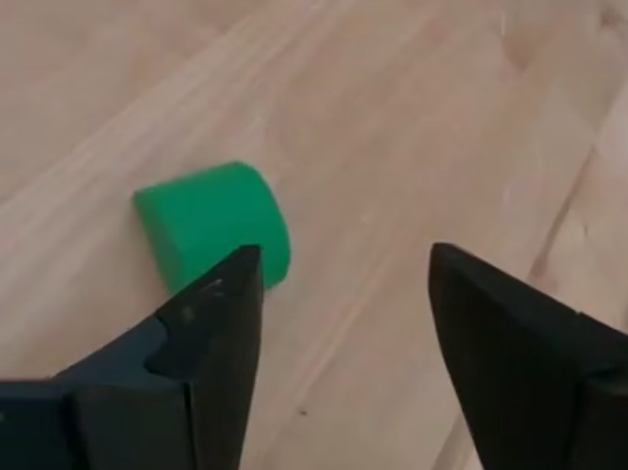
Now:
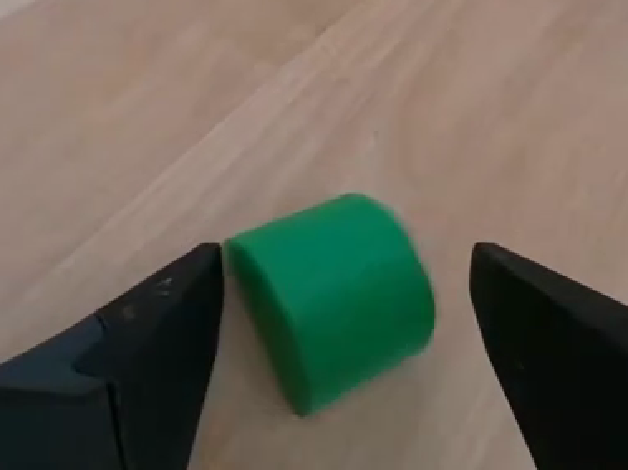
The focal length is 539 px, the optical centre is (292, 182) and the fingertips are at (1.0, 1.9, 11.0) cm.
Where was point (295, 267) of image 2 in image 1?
[184, 213]
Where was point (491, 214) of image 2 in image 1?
[353, 178]
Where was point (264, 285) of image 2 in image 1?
[161, 227]
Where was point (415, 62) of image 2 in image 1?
[300, 59]
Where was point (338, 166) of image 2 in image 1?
[230, 138]
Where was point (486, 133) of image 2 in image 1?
[354, 116]
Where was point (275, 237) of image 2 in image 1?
[173, 193]
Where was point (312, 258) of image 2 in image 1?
[197, 208]
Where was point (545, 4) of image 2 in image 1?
[413, 17]
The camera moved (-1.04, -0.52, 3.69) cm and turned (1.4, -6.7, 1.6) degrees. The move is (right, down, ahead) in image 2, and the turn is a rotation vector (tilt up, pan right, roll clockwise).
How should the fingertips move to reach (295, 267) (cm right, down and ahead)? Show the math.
Same point in image 1: (184, 213)
Lens distortion: small
Corrected for the turn = (184, 213) rotated by (-1.4, 6.7, -1.6) degrees = (249, 228)
Disparity in x = 249 − 295 = -46 px
Pixels from centre = 249 − 292 = -43 px
Depth = (focal length × move right − pixels from centre × move ahead) ÷ disparity = (539 × (-1.04) − (-43) × 3.69) ÷ (-46) = (-560.56 − (-158.67)) ÷ (-46) = -401.89 ÷ (-46) = 8.7 cm
Right of the camera = (x − centre x) × depth ÷ focal length = (295 − 292) × 8.7 ÷ 539 = 0.0 cm
Down from the camera = (y − centre y) × depth ÷ focal length = (267 − 182) × 8.7 ÷ 539 = 1.4 cm
From the fingertips = (right, down, depth) − fingertips = (0.0, 1.4, 8.7) − (1.0, 1.9, 11.0) = (-1.0, -0.5, -2.3) cm
If I closed now, would that point be between the fingertips? maybe
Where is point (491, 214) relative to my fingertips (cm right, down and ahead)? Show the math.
Same point in image 1: (353, 178)
Lens distortion: small
Corrected for the turn = (353, 178) rotated by (-1.4, 6.7, -1.6) degrees = (418, 189)
Disparity in x = 418 − 491 = -73 px
Pixels from centre = 418 − 292 = 126 px
Depth = (focal length × move right − pixels from centre × move ahead) ÷ disparity = (539 × (-1.04) − 126 × 3.69) ÷ (-73) = (-560.56 − 464.94) ÷ (-73) = -1025.5 ÷ (-73) = 14.0 cm
Right of the camera = (x − centre x) × depth ÷ focal length = (491 − 292) × 14.0 ÷ 539 = 5.2 cm
Down from the camera = (y − centre y) × depth ÷ focal length = (214 − 182) × 14.0 ÷ 539 = 0.8 cm
From the fingertips = (right, down, depth) − fingertips = (5.2, 0.8, 14.0) − (1.0, 1.9, 11.0) = (4.2, -1.1, 3.0) cm
If I closed now, would that point be between the fingertips? no
